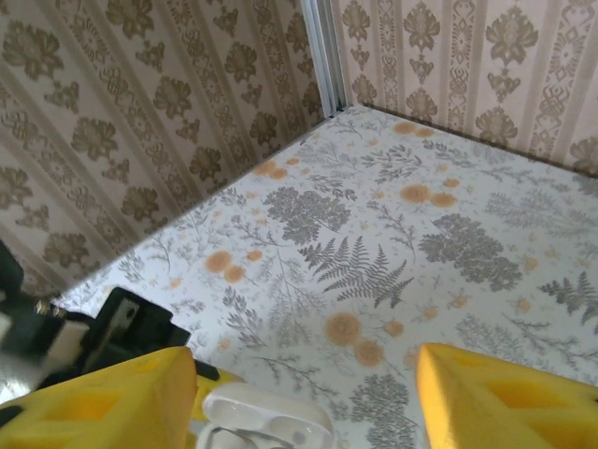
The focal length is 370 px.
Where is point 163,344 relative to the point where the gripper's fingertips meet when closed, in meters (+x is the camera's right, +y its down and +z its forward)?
(-0.081, 0.033, 0.115)

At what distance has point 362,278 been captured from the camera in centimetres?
45.5

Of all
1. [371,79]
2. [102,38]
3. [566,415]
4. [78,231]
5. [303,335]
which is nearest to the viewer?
[566,415]

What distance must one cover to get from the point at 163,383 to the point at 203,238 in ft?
1.701

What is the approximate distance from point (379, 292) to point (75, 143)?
501 millimetres

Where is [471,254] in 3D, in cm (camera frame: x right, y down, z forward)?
(20.6, 3.7, 44.1)

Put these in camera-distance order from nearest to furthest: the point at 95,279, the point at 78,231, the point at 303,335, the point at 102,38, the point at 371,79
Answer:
1. the point at 303,335
2. the point at 102,38
3. the point at 95,279
4. the point at 78,231
5. the point at 371,79

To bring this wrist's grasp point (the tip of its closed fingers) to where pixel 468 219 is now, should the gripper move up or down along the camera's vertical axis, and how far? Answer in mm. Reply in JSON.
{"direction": "up", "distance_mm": 42}

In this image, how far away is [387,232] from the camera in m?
0.498

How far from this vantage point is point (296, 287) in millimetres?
469

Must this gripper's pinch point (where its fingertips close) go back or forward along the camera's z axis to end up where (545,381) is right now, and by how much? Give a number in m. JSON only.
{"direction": "back", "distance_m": 0.024}

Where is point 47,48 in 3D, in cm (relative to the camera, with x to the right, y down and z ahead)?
(-34.2, -23.6, 48.5)

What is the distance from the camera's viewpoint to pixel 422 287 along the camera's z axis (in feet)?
1.396

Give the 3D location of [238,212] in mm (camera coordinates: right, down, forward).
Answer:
(-104, -19, 603)

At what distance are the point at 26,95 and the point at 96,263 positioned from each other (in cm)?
29.6

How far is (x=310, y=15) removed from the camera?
0.695 meters

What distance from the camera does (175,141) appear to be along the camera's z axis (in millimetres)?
652

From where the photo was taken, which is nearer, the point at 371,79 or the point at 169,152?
the point at 169,152

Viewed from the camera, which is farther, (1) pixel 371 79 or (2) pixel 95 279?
(1) pixel 371 79

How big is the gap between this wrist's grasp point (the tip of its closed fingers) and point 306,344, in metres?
0.331

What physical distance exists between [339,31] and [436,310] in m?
0.572

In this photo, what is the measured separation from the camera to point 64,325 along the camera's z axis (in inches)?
5.75

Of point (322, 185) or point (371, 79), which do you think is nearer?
point (322, 185)

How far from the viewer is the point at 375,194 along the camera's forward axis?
558 mm

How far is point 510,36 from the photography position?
478mm

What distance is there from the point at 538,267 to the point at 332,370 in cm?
25.9

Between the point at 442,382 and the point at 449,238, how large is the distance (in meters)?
0.421
